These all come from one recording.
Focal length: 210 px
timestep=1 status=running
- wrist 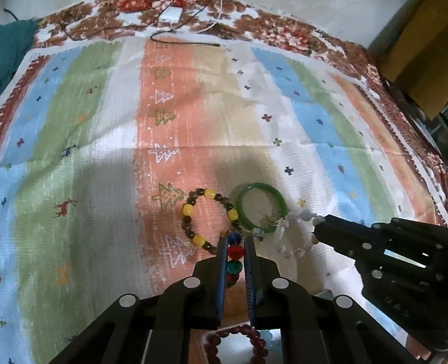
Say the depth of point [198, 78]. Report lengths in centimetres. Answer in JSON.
{"answer_cm": 39.6}

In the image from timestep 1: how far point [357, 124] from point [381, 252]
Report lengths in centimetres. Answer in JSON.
{"answer_cm": 54.5}

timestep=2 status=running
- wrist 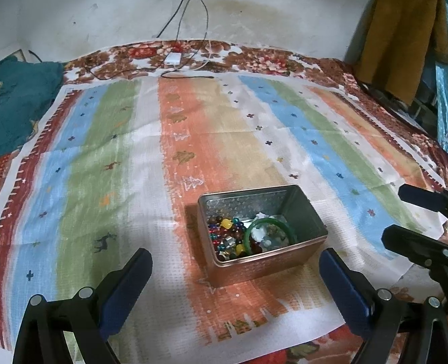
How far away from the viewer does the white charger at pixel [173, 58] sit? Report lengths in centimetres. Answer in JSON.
{"answer_cm": 80.9}

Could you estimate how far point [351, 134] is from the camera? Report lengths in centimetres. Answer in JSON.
{"answer_cm": 58.8}

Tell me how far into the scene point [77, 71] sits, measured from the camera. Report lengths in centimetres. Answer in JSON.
{"answer_cm": 66.0}

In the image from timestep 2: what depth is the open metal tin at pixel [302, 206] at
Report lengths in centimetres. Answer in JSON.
{"answer_cm": 26.8}

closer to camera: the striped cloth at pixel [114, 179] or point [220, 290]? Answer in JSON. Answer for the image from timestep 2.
{"answer": "point [220, 290]"}

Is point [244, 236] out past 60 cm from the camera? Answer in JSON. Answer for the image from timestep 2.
{"answer": false}

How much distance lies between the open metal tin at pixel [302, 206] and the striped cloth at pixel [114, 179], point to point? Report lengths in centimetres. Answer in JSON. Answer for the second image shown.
{"answer_cm": 30.6}

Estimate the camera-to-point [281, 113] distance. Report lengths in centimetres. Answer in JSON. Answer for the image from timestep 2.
{"answer_cm": 57.1}

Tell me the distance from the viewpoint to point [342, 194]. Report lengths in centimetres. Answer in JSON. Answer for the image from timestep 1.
{"answer_cm": 33.7}

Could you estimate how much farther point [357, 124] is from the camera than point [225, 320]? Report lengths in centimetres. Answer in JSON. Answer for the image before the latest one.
{"answer_cm": 31.6}

